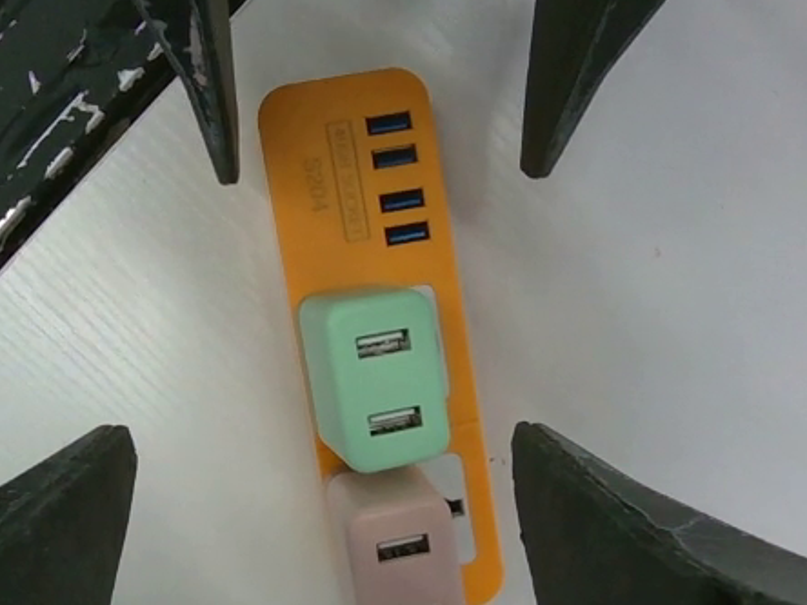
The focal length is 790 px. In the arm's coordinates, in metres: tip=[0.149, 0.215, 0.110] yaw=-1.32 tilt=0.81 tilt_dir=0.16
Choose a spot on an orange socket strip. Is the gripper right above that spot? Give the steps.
Orange socket strip: pixel (322, 146)
Spot straight below the gripper: (303, 403)
Gap right in the image ≈ 0.007 m
Gap up in the image ≈ 0.067 m
Image right, in the arm's axes = (cos(yaw), sin(yaw)) = (cos(-1.32), sin(-1.32)) = (0.248, -0.969)
Image up, in the arm's axes = (-sin(yaw), cos(yaw)) = (0.969, 0.248)
Move = gap right × image right + gap up × image up = 0.007 × (0.248, -0.969) + 0.067 × (0.969, 0.248) = (0.067, 0.010) m
Target = tip + move = (0.149, 0.215) + (0.067, 0.010) = (0.216, 0.225) m
Distance to move = √(0.067² + 0.010²) = 0.068 m
Lined up (within 0.02 m)? 0.068 ≥ 0.02, so no
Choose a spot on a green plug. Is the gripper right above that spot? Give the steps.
Green plug: pixel (377, 369)
Spot straight below the gripper: (303, 403)
Gap right in the image ≈ 0.015 m
Gap up in the image ≈ 0.010 m
Image right, in the arm's axes = (cos(yaw), sin(yaw)) = (cos(-1.32), sin(-1.32)) = (0.248, -0.969)
Image up, in the arm's axes = (-sin(yaw), cos(yaw)) = (0.969, 0.248)
Move = gap right × image right + gap up × image up = 0.015 × (0.248, -0.969) + 0.010 × (0.969, 0.248) = (0.013, -0.012) m
Target = tip + move = (0.149, 0.215) + (0.013, -0.012) = (0.162, 0.203) m
Distance to move = √(0.013² + (-0.012)²) = 0.018 m
Lined up (within 0.02 m)? 0.018 < 0.02, so yes
